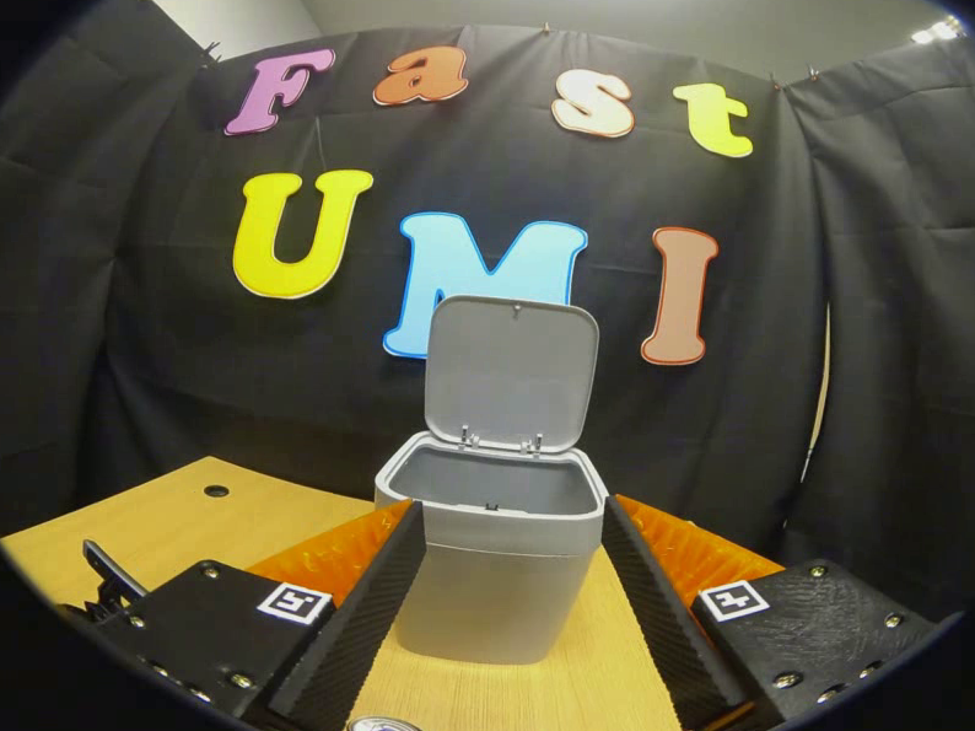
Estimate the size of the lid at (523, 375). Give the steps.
True size ≈ 19.2 cm
Edge pixels: (426, 363), (591, 384)
Apparent size = √((591 - 426)² + (384 - 363)²) = 166 px
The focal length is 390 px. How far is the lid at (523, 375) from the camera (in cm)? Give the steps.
Depth = focal length · true size / apparent size = 390 · 19.2 / 166 = 45.1 cm
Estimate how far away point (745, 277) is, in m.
0.698
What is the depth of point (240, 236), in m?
0.628
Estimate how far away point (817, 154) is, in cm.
59.9
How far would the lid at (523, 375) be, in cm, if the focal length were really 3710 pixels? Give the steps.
Depth = focal length · true size / apparent size = 3710 · 19.2 / 166 = 429.1 cm
